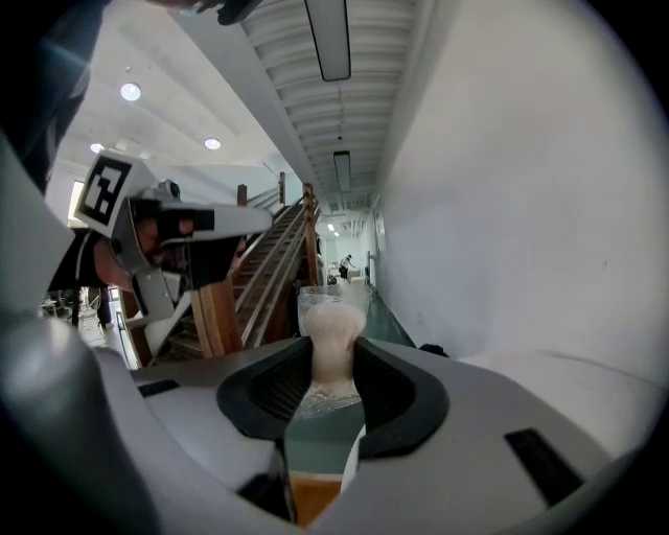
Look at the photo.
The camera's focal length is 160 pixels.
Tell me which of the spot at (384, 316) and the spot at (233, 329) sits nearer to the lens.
the spot at (233, 329)
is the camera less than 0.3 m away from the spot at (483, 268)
no
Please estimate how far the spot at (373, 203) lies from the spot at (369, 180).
approximately 0.56 m
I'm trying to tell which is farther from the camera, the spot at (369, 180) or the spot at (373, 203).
the spot at (373, 203)
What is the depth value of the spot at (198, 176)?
approximately 1.74 m
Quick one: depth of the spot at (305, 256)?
approximately 2.70 m
